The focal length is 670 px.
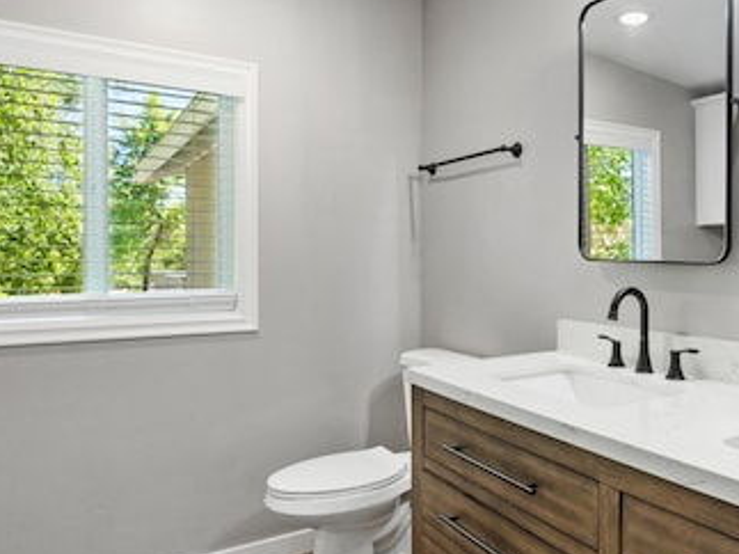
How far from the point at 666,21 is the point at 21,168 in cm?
219

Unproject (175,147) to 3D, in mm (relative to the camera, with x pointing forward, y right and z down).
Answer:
(2806, -722, -504)

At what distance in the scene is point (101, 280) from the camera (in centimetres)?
273

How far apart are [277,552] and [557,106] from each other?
2098 mm

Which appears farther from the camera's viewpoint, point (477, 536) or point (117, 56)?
point (117, 56)

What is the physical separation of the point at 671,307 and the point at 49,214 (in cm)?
215

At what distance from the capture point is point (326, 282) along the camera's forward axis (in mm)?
2977

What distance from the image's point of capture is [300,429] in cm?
295

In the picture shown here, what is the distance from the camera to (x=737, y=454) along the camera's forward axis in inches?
39.5

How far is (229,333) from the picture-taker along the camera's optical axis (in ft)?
9.28

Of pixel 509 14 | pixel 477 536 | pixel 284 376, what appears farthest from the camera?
pixel 284 376

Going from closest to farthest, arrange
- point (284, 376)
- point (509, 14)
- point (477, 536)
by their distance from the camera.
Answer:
point (477, 536) → point (509, 14) → point (284, 376)

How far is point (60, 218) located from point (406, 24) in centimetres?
163

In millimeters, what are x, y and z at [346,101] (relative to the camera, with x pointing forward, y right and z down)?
(2988, -78, -761)

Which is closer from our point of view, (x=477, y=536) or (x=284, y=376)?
(x=477, y=536)

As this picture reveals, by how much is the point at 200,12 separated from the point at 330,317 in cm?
131

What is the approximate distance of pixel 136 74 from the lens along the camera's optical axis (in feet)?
8.84

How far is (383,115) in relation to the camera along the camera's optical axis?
3058 mm

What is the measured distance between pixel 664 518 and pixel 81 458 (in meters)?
2.19

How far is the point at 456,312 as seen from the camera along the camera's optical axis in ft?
9.34

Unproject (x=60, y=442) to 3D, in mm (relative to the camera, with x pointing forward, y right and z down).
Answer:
(2626, -1043, 579)

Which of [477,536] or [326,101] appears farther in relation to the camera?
[326,101]

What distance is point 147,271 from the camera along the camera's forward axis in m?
2.79
